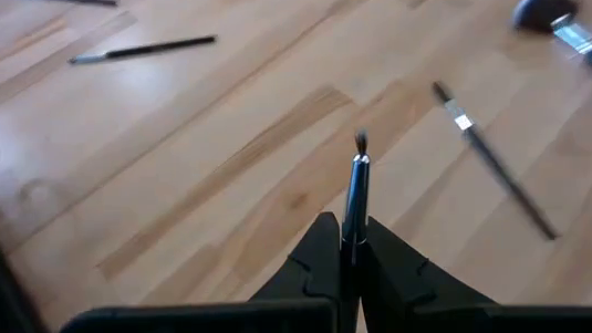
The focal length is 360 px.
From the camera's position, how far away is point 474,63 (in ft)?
1.039

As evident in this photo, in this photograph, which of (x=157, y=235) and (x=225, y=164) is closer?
(x=157, y=235)

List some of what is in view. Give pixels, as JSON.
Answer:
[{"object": "silver ferrule", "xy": [351, 205]}]

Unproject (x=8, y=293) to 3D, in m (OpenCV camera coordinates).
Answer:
(-0.192, 0.085, 0.250)

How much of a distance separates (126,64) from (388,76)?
247 mm

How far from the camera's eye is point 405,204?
0.263m

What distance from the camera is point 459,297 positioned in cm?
5.9

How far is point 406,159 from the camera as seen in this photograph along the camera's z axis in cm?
27.9

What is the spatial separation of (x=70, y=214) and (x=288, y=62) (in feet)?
0.720

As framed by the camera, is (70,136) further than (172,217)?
Yes

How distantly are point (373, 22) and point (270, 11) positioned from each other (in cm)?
10.5

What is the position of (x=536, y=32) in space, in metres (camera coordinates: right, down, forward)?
(0.231, -0.129, 0.328)

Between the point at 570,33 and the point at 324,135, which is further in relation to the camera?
the point at 570,33

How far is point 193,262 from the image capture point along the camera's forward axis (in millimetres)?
259

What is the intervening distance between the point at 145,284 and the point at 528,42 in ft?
1.269

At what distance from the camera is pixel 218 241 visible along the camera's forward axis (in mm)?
264

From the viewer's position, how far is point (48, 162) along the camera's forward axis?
30.8cm

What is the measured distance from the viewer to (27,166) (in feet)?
1.009
